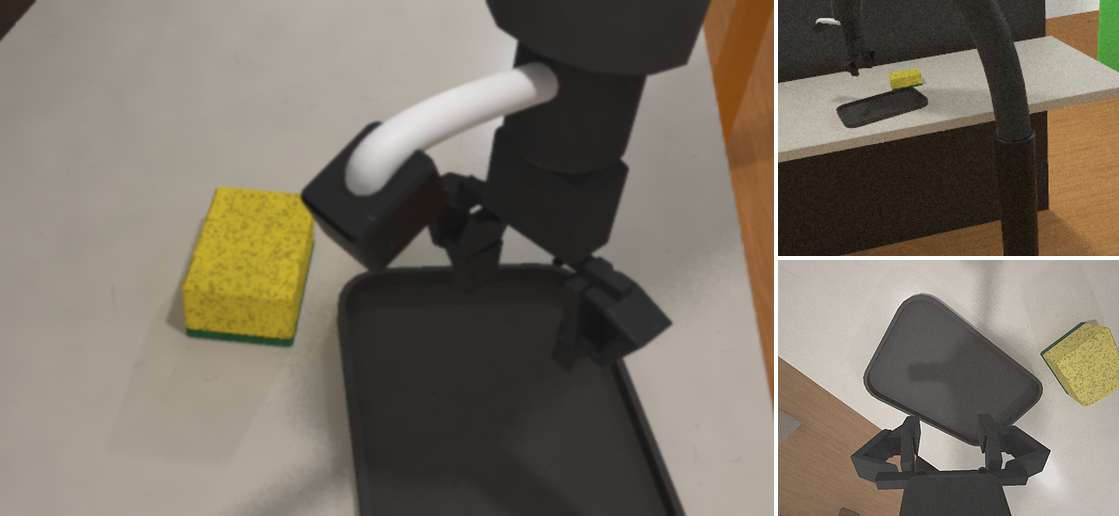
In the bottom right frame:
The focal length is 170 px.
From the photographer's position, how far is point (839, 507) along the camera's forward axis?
208.7cm

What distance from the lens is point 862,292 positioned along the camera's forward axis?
0.624ft

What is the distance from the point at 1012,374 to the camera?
25.3 centimetres

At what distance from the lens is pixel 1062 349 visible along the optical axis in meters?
0.215

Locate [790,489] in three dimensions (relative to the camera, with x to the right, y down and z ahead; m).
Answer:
(-1.780, 1.145, 1.859)

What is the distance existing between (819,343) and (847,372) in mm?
49

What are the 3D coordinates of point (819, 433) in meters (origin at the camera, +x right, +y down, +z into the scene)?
(-1.158, 0.406, 1.483)

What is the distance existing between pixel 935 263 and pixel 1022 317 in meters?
0.122

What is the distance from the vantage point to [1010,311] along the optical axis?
21.2 cm

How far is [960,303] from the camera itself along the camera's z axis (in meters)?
0.203

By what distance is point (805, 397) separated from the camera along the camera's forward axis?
4.248 ft

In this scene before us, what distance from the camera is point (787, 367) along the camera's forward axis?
116.6cm

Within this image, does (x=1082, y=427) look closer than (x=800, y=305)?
No

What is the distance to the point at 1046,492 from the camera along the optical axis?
0.428m

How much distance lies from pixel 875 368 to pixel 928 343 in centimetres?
8.2

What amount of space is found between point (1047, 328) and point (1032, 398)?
10.7 cm

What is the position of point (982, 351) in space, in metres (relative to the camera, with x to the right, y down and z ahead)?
(0.046, -0.051, 0.232)

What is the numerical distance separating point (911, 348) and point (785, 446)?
6.726ft

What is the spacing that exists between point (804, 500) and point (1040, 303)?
2.918 meters

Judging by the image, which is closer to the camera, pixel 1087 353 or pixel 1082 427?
pixel 1087 353

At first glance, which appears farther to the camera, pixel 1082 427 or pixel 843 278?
pixel 1082 427
